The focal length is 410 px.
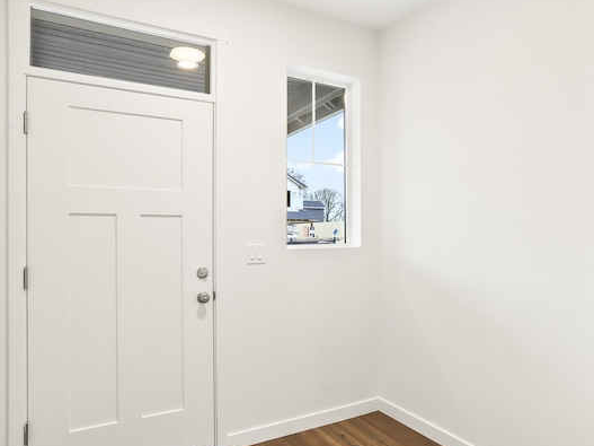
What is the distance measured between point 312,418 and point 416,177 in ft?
5.74

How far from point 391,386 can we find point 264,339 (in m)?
1.04

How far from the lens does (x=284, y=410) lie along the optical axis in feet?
8.74

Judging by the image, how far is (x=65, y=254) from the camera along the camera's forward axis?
2134 millimetres

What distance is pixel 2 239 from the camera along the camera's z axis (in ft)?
6.56

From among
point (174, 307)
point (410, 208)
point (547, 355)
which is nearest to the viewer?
point (547, 355)

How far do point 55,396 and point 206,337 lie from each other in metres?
0.78

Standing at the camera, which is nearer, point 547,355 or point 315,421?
point 547,355

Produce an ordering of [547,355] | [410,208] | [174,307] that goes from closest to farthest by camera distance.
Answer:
[547,355]
[174,307]
[410,208]

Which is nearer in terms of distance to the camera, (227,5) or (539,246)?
(539,246)

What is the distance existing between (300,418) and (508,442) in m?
1.25

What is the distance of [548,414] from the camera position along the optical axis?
6.35ft

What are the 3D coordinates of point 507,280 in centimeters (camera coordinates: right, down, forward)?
(112, 31, 215)

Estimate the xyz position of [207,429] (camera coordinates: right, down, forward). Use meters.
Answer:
(-0.52, 1.21, 2.43)

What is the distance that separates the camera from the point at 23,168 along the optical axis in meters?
2.05

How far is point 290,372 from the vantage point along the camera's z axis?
2.69 metres

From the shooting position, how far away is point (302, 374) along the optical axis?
273 centimetres

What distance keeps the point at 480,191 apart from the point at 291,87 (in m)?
1.44

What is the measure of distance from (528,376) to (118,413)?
2.13 m

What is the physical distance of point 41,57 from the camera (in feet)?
7.00

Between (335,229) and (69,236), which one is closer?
(69,236)

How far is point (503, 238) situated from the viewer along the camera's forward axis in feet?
7.15

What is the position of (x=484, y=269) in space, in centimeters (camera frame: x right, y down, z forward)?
(105, 26, 228)
